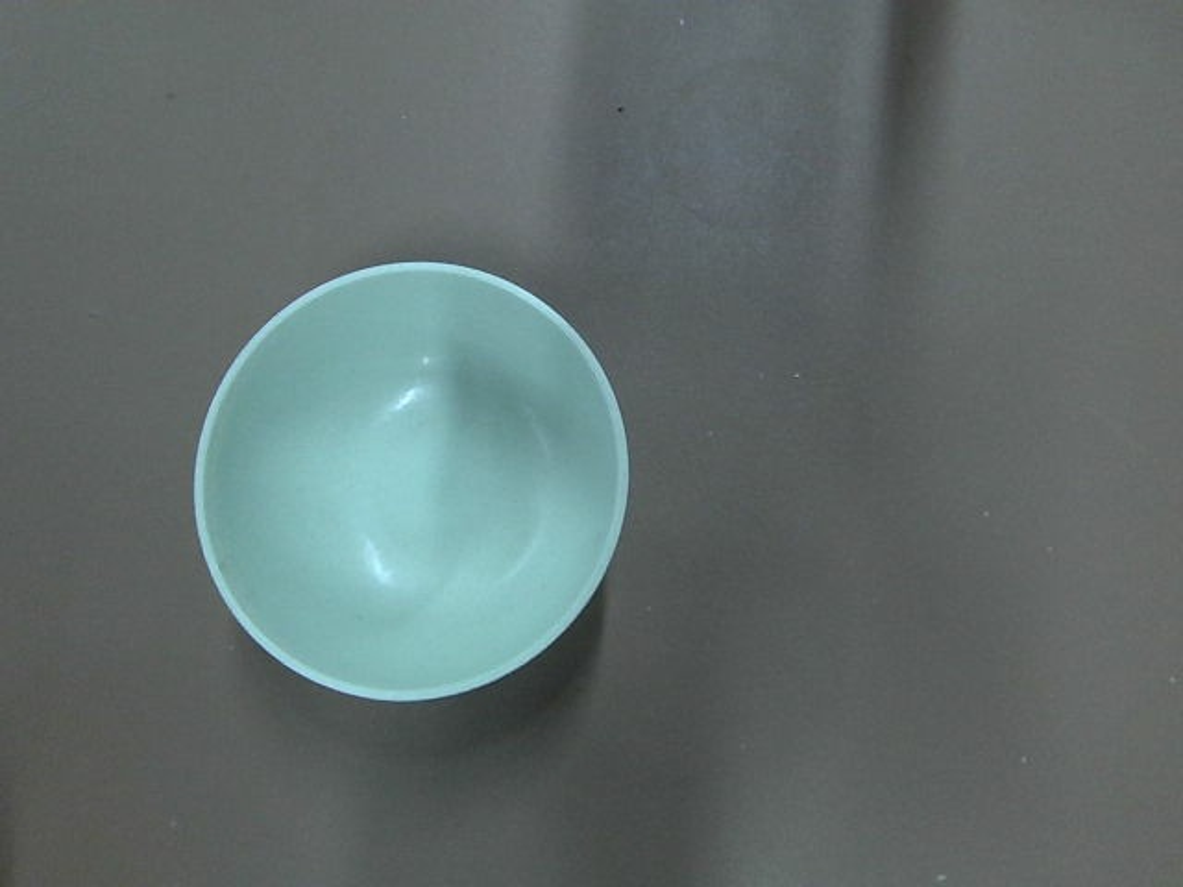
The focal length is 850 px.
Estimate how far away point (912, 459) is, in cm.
30.6
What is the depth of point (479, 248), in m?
0.328
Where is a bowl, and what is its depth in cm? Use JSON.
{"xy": [413, 472], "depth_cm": 31.3}
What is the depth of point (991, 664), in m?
0.294
